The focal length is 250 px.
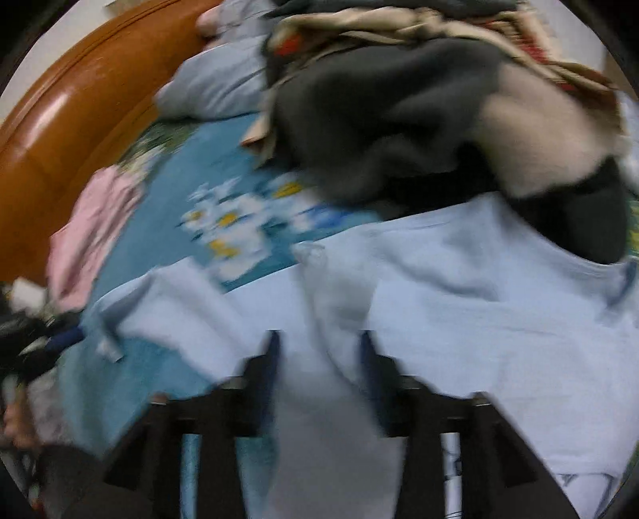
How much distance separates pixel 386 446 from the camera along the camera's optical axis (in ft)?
0.400

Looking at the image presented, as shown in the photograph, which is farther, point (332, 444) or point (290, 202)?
point (290, 202)

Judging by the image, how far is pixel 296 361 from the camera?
163 millimetres

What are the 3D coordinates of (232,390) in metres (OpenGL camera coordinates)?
(-0.030, -0.040, -0.074)

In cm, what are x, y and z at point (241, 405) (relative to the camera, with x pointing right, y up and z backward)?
(-2.6, -4.4, -7.1)

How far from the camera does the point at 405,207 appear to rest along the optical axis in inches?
7.44

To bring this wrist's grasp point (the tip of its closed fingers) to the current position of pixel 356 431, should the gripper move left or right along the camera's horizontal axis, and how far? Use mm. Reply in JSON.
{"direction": "right", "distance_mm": 23}

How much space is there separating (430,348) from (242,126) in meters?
0.426

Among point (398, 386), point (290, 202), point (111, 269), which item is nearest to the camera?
point (398, 386)

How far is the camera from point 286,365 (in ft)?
0.536

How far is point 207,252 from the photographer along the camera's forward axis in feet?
0.801

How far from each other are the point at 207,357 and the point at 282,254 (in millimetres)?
112

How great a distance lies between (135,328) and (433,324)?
28.6 cm

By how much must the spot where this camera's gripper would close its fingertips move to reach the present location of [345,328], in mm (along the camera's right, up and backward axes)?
(16, 2, -25)

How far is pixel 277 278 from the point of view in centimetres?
19.7

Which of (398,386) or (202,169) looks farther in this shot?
(202,169)

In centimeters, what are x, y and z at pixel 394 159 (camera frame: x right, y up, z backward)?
(5.4, 8.1, -15.6)

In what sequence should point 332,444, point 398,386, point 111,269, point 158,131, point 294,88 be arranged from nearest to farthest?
1. point 398,386
2. point 332,444
3. point 294,88
4. point 111,269
5. point 158,131

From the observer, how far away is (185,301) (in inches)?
8.26

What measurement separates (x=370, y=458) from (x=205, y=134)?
1.781 ft

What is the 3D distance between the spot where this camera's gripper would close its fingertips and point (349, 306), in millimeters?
36

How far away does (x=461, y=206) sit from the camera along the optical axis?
157mm

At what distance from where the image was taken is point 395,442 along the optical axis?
12.2 centimetres

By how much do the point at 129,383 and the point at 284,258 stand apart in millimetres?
229

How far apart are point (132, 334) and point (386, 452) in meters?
0.276

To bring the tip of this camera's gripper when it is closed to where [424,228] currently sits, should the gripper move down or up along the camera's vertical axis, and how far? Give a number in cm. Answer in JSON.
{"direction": "up", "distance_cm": 6.9}

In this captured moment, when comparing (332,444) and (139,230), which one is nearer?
(332,444)
